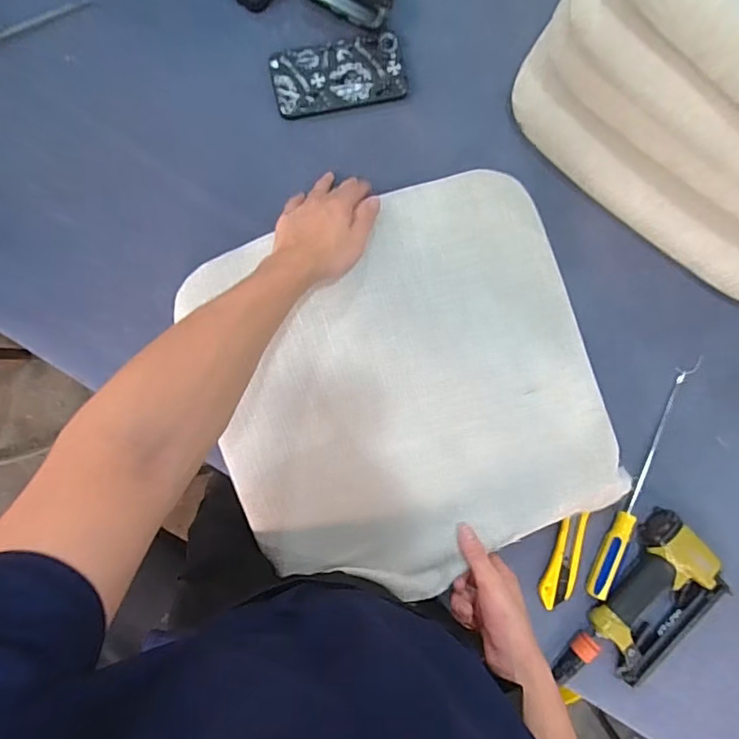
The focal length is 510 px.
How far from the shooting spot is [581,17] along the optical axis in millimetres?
483

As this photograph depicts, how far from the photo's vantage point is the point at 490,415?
0.592 meters

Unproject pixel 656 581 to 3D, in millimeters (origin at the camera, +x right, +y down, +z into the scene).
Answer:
(369, 272, 657)

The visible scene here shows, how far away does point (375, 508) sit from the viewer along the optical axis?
57.9cm

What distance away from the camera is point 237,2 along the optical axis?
621mm

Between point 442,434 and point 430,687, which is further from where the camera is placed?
point 442,434

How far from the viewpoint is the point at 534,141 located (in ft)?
2.070

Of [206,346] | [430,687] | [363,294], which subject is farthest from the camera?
[363,294]

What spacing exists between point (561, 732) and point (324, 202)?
550 mm

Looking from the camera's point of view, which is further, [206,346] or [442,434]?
[442,434]

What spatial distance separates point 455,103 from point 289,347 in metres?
0.369

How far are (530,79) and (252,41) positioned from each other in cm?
33.8

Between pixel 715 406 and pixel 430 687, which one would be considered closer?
pixel 430 687

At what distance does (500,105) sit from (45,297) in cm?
60.4

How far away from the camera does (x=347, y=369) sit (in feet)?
1.874

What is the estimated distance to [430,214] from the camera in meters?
0.575

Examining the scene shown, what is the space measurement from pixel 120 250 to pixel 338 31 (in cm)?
38.0

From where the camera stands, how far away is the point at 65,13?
1.998 ft

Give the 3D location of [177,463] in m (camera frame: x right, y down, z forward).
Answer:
(-0.118, 0.058, 0.316)

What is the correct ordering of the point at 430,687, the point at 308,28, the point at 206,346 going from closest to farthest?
the point at 430,687 → the point at 206,346 → the point at 308,28

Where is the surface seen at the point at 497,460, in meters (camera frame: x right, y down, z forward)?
(0.148, 0.106, 0.593)

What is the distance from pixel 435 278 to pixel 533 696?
0.422 meters

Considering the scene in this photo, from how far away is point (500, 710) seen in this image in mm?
333
